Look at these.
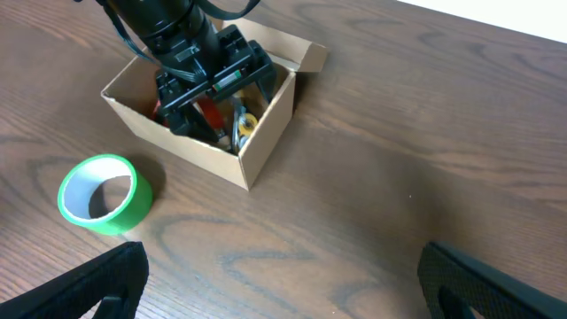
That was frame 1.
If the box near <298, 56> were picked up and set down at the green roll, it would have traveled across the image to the left.
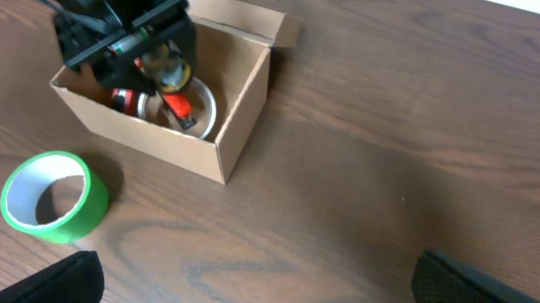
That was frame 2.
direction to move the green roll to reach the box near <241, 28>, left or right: right
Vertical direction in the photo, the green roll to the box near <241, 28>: up.
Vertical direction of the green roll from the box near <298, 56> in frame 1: down
